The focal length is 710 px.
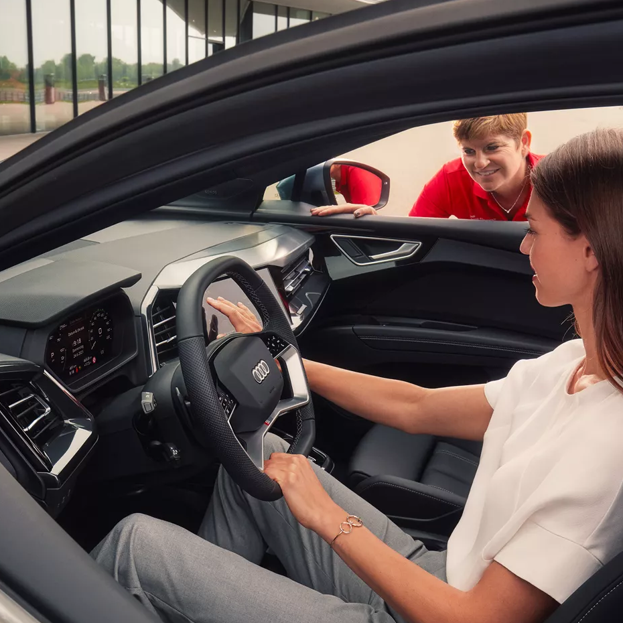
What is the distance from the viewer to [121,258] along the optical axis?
2.11m

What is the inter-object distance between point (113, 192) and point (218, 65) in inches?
7.6

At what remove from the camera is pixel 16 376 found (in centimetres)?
135

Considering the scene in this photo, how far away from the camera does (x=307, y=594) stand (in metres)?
1.18

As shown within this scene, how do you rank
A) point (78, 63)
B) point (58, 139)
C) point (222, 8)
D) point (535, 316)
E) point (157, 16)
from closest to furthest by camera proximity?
1. point (58, 139)
2. point (535, 316)
3. point (78, 63)
4. point (157, 16)
5. point (222, 8)

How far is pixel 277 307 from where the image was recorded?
158 cm

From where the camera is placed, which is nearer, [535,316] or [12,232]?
[12,232]

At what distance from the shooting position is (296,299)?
2723mm

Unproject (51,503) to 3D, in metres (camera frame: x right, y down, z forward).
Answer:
(-0.48, 0.35, 1.33)

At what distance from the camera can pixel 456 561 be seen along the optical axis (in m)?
1.23

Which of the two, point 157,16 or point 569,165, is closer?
point 569,165

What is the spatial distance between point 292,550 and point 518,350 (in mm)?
1610

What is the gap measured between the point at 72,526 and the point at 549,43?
1.65 meters

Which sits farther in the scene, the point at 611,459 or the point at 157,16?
the point at 157,16

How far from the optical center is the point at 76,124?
0.77m

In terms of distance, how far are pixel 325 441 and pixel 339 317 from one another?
0.64m

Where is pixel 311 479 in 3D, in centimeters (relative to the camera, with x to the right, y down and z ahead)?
(0, 30, 129)

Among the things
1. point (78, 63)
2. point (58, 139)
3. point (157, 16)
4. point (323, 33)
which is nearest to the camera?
point (323, 33)

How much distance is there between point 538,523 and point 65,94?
12431 mm

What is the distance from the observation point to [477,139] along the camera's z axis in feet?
9.00

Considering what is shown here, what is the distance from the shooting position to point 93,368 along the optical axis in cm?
175

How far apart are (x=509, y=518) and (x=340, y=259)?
2.18 meters

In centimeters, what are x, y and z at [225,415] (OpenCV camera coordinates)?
(-15, 18, 127)
